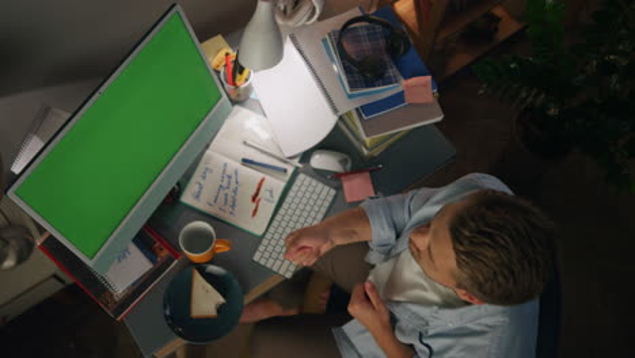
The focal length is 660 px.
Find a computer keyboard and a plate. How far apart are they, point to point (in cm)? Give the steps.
Computer keyboard: at (293, 219), depth ≈ 161.9 cm
Plate: at (182, 305), depth ≈ 148.7 cm
Gap across the image ≈ 30.9 cm
Depth gap = 161.9 - 148.7 = 13.2 cm
Straight-line distance = √(gap across the image² + depth gap²) = √(30.9² + 13.2²) = 33.6 cm
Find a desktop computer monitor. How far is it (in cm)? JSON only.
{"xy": [125, 144], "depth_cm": 132.4}
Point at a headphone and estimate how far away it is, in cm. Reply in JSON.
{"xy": [375, 60], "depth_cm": 159.3}
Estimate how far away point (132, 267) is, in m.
1.52
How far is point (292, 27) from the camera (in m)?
1.66
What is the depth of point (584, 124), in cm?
180.0
